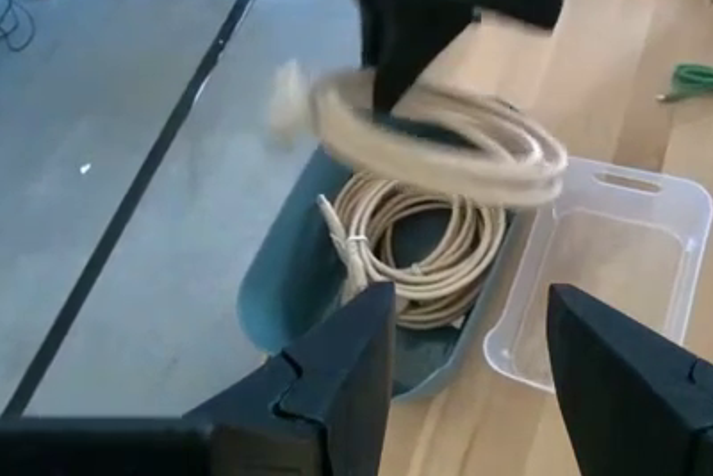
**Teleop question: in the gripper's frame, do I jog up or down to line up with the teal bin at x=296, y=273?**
down

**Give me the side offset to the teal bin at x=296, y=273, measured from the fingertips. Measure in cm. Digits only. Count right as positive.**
-12.3

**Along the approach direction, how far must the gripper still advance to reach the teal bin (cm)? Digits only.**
39.0

